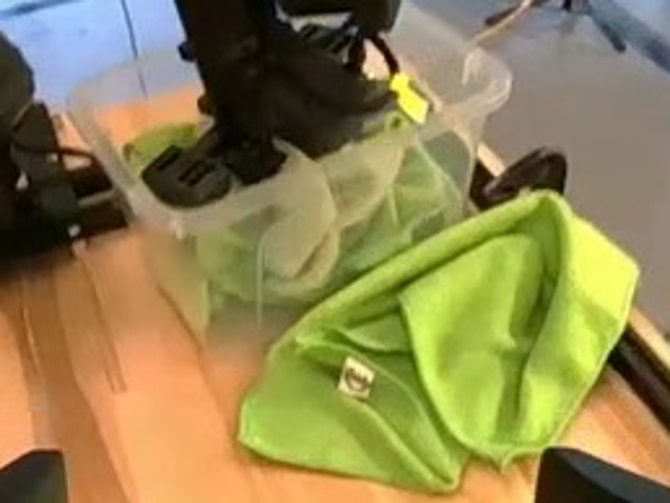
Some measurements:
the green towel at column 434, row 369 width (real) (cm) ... 15
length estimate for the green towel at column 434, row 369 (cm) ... 29
